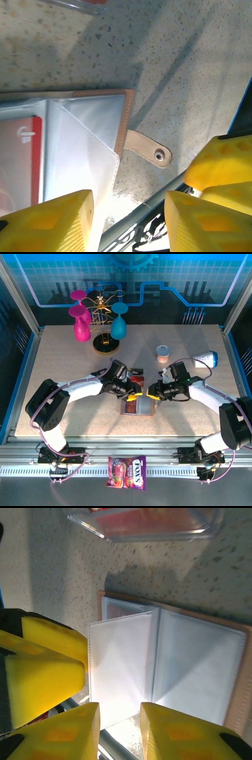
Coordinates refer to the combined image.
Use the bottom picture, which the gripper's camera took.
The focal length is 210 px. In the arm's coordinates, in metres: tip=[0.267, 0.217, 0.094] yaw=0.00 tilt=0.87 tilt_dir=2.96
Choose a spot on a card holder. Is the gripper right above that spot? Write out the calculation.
Card holder: pixel (121, 681)
Spot straight below the gripper: (202, 663)
Error right in the picture ≈ -0.045 m
Error up in the picture ≈ -0.020 m
Picture right, in the arm's axes = (cos(yaw), sin(yaw)) = (cos(0.00), sin(0.00)) = (1.000, 0.000)
Picture up, in the arm's axes = (-sin(yaw), cos(yaw)) = (0.000, 1.000)
Move = error right × picture right + error up × picture up = -0.045 × (1.000, 0.000) + (-0.020) × (0.000, 1.000) = (-0.045, -0.020) m
New position = tip + move = (0.267, 0.217) + (-0.045, -0.020) = (0.222, 0.197) m
Distance to move = √((-0.045)² + (-0.020)²) = 0.049 m
Lined up (within 0.02 m)? 0.049 ≥ 0.02, so no
